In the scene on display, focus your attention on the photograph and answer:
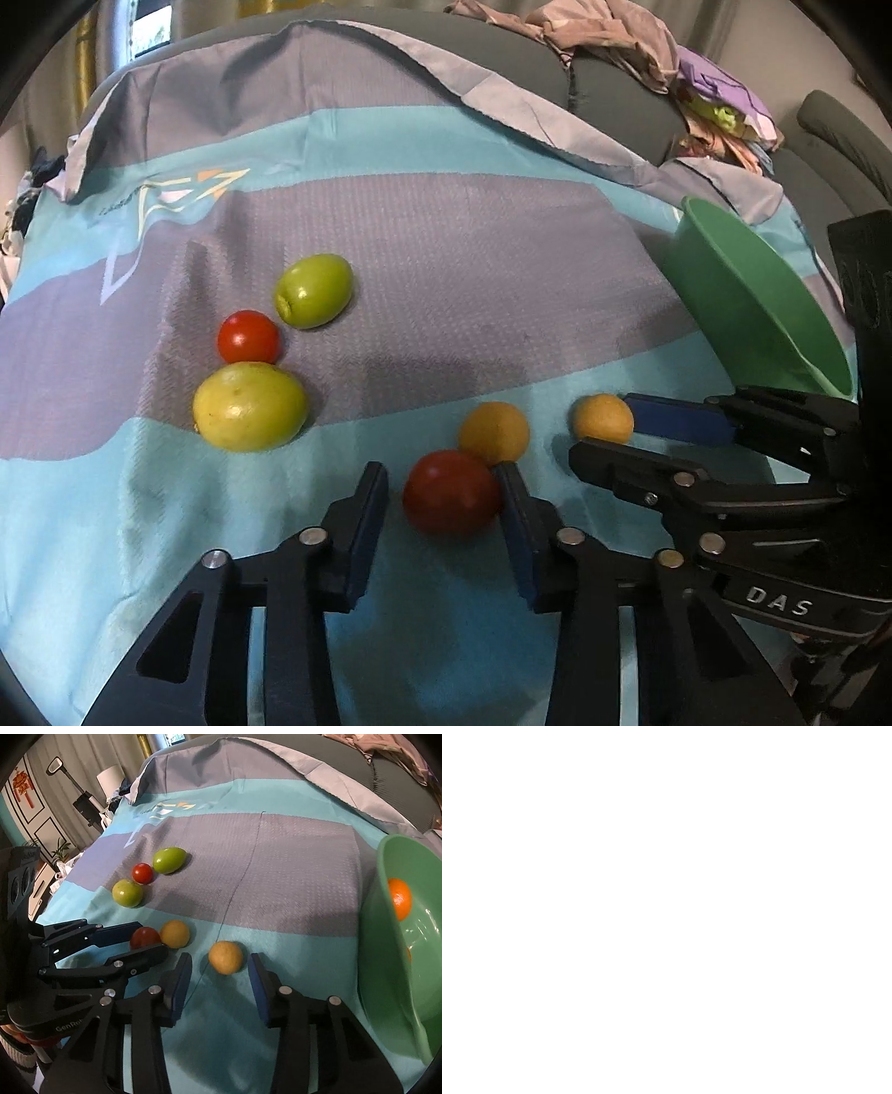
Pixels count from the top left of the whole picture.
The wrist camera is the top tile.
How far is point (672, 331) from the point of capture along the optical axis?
0.544 ft

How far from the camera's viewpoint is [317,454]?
126mm

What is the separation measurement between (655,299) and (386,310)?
0.519ft

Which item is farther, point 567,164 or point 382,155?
point 567,164

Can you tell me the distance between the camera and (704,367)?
0.152 m

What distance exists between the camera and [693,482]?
0.081m

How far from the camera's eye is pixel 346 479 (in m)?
0.122

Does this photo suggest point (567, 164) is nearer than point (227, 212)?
No

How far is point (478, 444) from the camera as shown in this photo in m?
0.121

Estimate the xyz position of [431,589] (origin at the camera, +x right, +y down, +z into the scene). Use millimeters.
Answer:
(-5, 71, 103)

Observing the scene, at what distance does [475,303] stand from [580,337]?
58 millimetres

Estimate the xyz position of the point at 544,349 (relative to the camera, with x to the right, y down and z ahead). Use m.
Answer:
(0.049, -0.016, 0.165)

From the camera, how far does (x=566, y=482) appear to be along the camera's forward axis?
0.133 m

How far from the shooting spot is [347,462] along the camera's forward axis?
126mm

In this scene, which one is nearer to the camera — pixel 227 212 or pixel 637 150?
pixel 227 212

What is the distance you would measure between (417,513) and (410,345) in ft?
0.264
